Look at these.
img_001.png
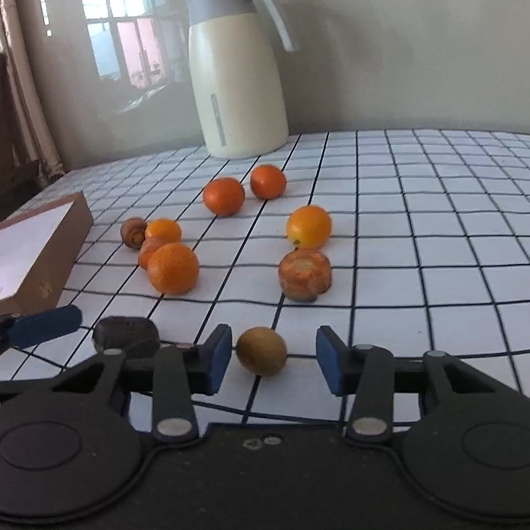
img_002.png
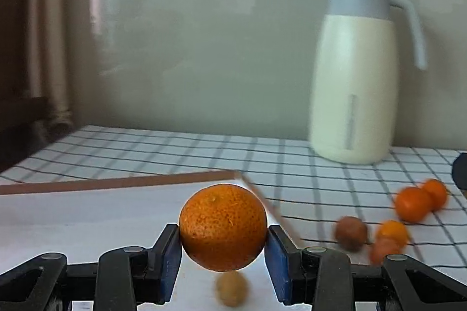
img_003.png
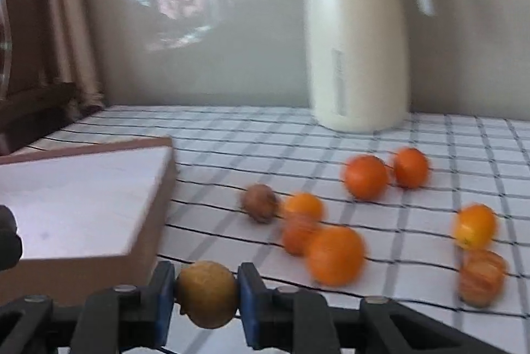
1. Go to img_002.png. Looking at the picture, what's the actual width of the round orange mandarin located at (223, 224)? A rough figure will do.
~33 millimetres
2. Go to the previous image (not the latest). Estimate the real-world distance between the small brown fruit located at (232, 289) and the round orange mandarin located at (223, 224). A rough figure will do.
~124 millimetres
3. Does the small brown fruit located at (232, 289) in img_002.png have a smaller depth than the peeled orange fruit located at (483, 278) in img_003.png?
no
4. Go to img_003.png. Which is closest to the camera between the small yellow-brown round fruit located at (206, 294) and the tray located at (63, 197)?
the small yellow-brown round fruit
